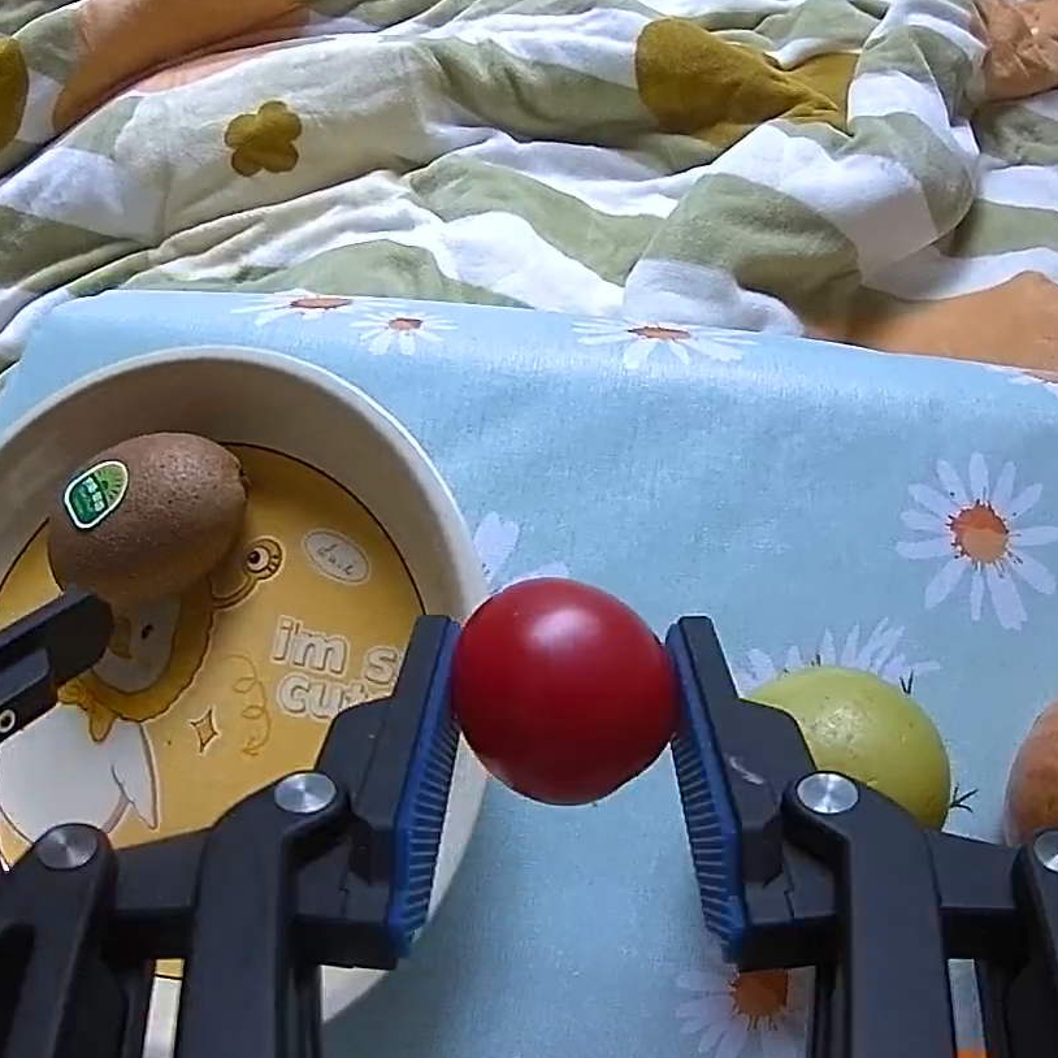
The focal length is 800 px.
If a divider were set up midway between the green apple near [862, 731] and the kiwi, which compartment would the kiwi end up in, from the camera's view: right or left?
left
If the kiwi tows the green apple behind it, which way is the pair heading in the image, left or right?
left
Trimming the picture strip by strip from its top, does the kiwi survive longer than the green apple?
no
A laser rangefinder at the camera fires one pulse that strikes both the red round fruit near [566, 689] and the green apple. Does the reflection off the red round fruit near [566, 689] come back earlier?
yes
